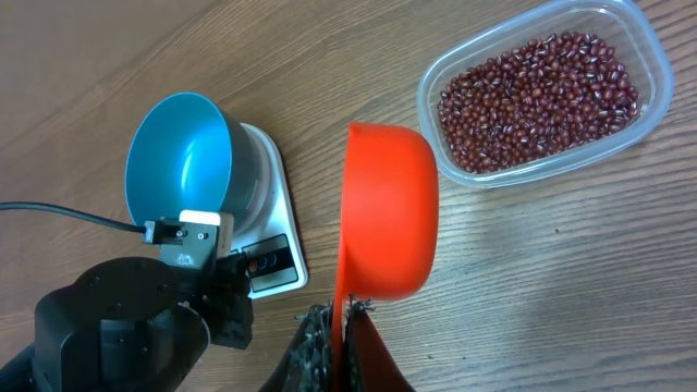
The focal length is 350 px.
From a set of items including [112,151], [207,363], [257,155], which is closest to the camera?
[257,155]

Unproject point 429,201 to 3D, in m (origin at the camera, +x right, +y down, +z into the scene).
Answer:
(0.022, 0.002, 0.093)

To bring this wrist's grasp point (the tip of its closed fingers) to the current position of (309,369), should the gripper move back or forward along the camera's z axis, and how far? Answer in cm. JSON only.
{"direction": "back", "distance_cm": 3.5}

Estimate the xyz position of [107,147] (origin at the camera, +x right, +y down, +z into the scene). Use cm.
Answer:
(-41.4, -8.1, 60.9)

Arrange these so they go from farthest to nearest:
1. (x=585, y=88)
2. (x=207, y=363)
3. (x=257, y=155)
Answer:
(x=207, y=363) → (x=257, y=155) → (x=585, y=88)

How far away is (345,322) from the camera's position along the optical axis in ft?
0.271

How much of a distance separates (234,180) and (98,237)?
1.336ft

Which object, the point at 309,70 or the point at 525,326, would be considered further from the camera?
the point at 309,70

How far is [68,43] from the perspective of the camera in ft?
1.805

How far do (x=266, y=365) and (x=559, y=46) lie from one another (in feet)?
1.427

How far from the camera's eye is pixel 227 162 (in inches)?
16.63

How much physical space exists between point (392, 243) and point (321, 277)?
1.047 feet

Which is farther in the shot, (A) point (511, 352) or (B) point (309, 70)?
(B) point (309, 70)

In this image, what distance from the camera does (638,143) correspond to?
28.1 cm

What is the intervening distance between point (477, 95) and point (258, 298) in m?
0.331

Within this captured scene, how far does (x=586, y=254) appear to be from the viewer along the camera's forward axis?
0.949 ft

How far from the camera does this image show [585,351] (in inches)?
11.12

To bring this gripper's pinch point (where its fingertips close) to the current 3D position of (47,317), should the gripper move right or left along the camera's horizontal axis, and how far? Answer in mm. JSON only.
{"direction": "left", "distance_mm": 158}

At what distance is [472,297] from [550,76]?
0.654ft

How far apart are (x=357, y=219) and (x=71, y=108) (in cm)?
81.1

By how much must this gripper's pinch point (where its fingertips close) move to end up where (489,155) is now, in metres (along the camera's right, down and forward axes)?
(0.119, -0.067, 0.196)

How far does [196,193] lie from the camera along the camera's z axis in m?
0.440

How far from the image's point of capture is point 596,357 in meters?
0.279

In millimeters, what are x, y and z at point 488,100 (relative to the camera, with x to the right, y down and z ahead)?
(120, -78, 295)

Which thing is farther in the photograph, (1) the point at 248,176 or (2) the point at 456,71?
(1) the point at 248,176

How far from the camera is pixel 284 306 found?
414 mm

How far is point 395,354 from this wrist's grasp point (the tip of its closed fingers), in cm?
28.8
